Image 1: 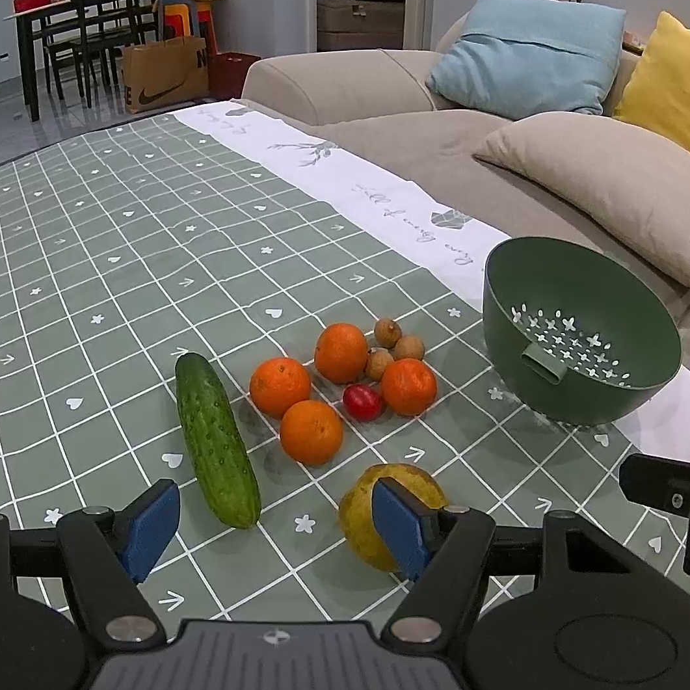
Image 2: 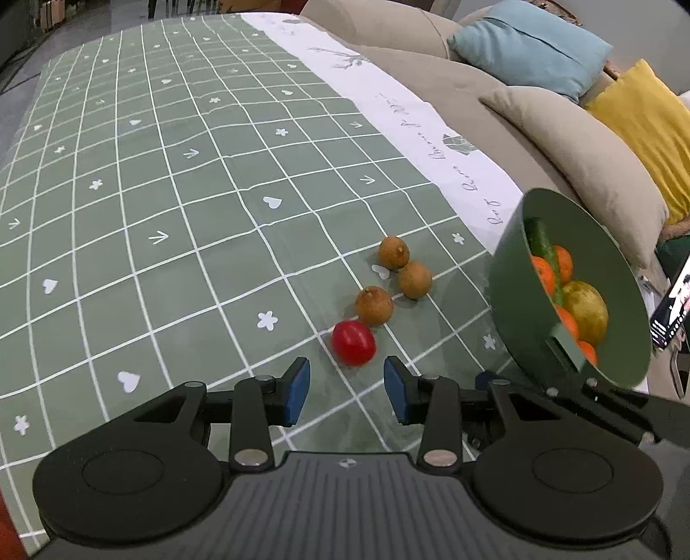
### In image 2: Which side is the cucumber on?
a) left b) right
b)

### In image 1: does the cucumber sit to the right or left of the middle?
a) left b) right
a)

